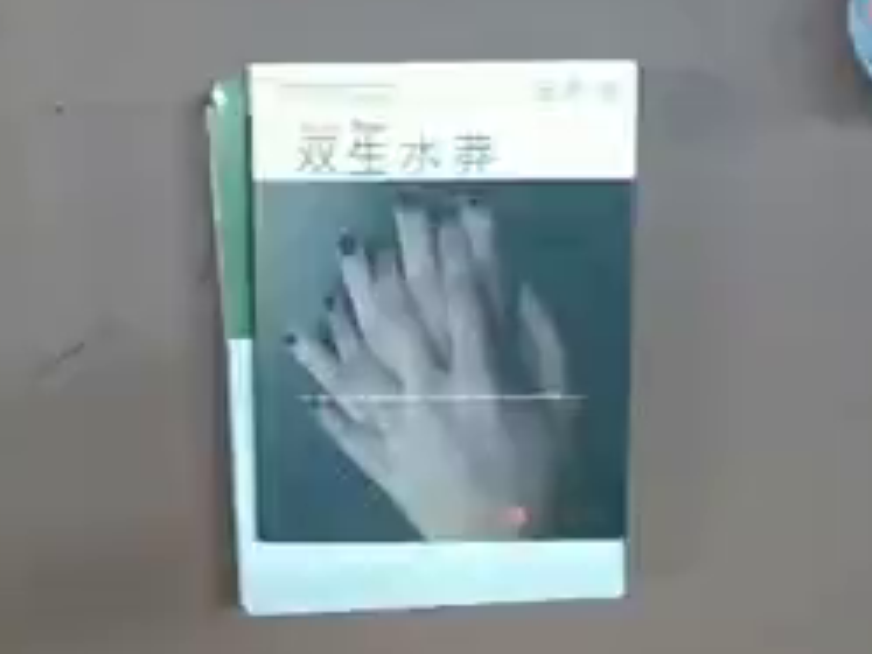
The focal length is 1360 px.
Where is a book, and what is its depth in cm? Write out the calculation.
Location: (446, 358)
Edges: (421, 65), (432, 607)
Span in the image = √((432 - 421)² + (607 - 65)²) = 542 px
Actual span ≈ 24.4 cm
Distance from the camera = focal length × actual span / span in the image = 1360 × 24.4 / 542 = 61.2 cm
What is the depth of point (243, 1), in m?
0.632
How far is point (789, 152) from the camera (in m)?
0.646
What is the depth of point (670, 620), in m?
0.667
